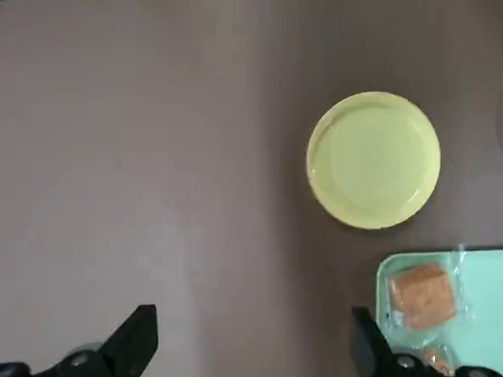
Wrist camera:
Query: Determine the displacement, expressed in the gripper frame, that brings the fingertips to the yellow plate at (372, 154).
Result: right: 141 mm, up: 80 mm and forward: 320 mm
